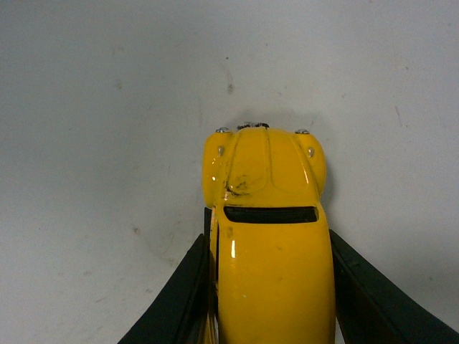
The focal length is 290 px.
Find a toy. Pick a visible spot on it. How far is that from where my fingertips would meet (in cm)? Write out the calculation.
Where the fingertips would meet: at (252, 239), depth ~ 10.0 cm
Toy: at (269, 215), depth ~ 9.0 cm
Forward = object depth - fingertip depth = 9.0 - 10.0 = -1.0 cm
Right of the fingertips ~ 0.5 cm
Down from the fingertips ~ -1.0 cm
Total distance = sqrt(forward**2 + right**2 + down**2) = sqrt((-1.0)**2 + 0.5**2 + (-1.0)**2) = 1.5 cm
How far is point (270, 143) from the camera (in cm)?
10.1
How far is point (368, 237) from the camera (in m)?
0.12
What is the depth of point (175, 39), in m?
0.14
